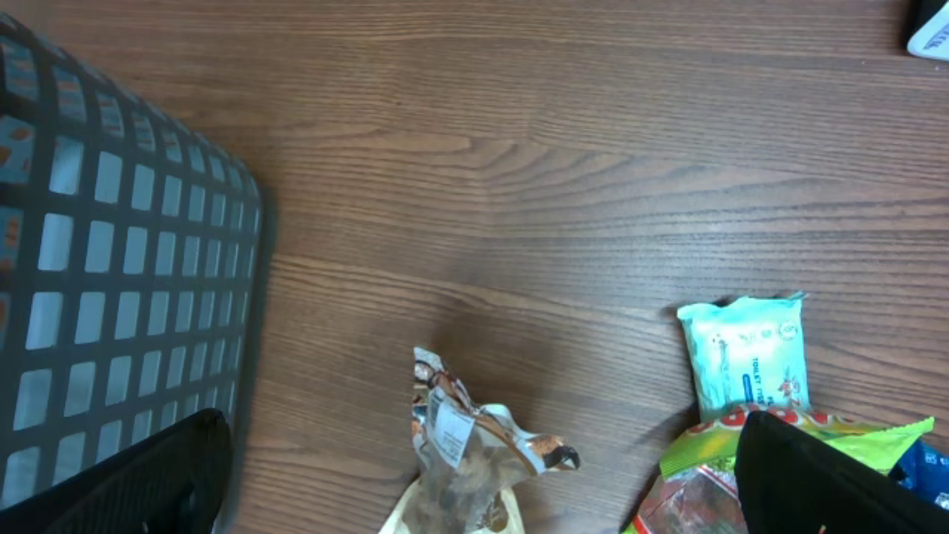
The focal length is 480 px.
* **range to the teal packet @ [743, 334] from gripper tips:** 11.5 inches.
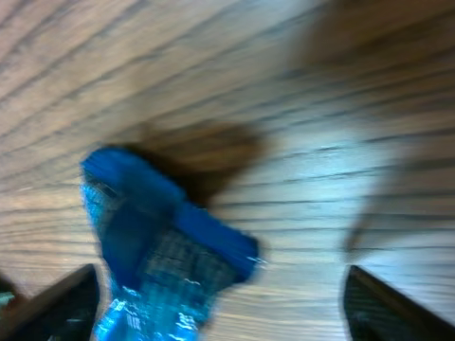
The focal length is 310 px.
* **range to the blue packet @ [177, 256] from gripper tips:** 0.8 inches.
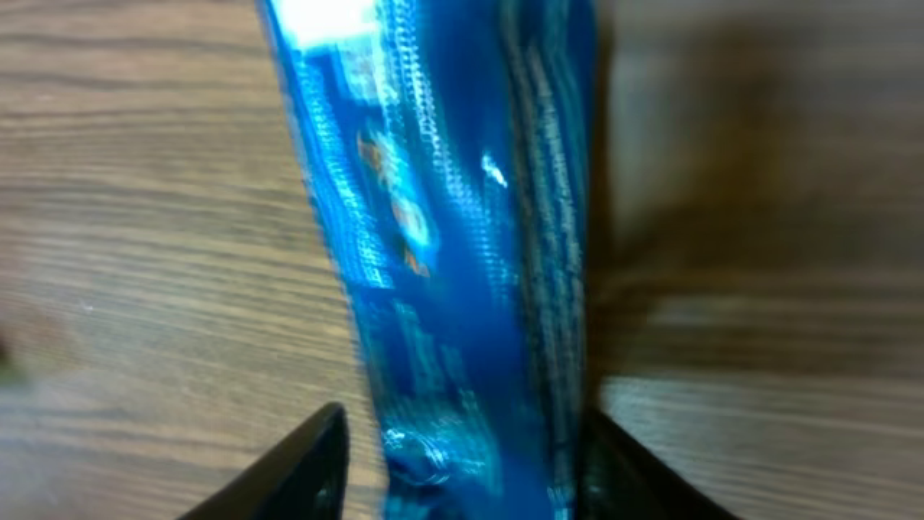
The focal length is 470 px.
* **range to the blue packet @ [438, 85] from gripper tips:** 2.6 inches.
